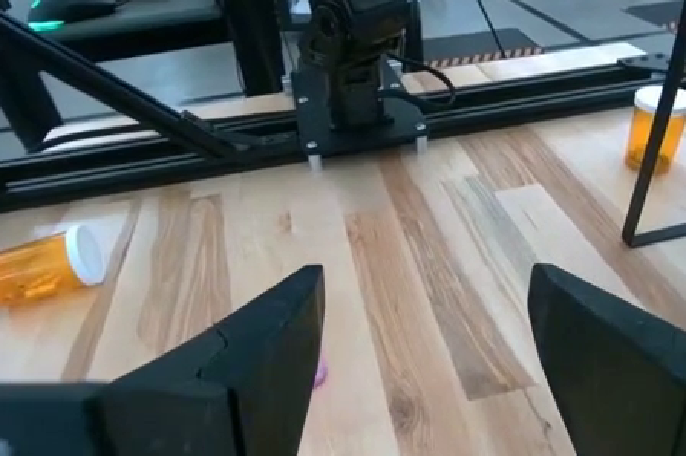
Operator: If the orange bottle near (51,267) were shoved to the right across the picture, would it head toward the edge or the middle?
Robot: the middle
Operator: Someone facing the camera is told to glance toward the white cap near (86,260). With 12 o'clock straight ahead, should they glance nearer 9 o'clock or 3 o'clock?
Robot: 3 o'clock
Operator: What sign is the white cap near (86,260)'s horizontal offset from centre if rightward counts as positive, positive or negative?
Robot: negative
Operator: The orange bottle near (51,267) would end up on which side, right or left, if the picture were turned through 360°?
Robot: left
